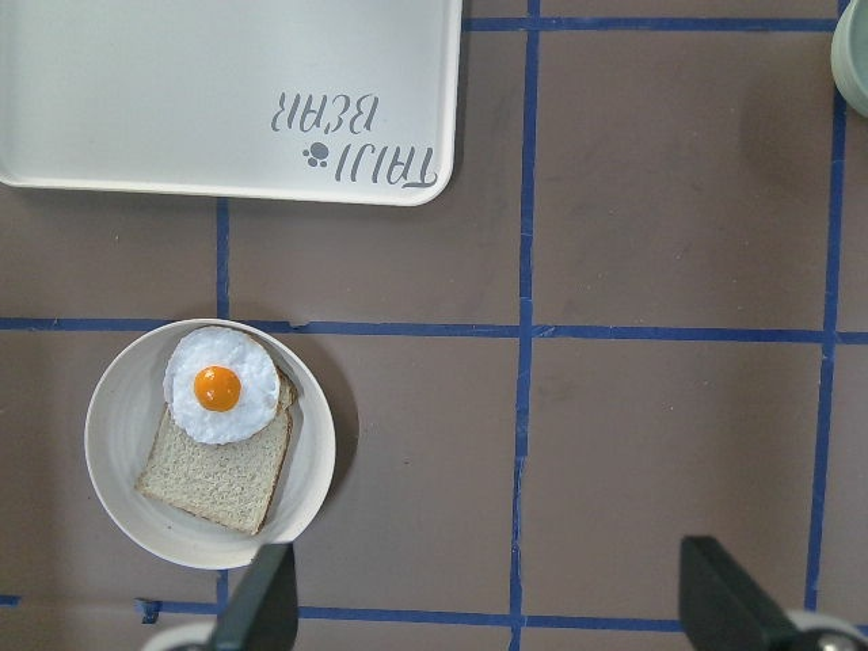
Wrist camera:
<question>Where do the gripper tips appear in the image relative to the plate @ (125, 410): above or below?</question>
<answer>below</answer>
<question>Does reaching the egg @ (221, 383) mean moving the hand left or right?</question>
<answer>left</answer>
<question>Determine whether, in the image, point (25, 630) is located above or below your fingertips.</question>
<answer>below</answer>
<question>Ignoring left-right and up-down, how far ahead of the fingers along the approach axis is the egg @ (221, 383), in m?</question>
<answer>0.322</answer>
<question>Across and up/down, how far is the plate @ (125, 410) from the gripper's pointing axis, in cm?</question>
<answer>left: 26.5 / down: 4.9</answer>
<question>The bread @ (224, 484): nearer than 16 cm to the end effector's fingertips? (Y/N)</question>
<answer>N</answer>
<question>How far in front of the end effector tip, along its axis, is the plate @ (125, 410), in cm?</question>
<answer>34.5</answer>
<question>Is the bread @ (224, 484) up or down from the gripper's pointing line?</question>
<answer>down</answer>
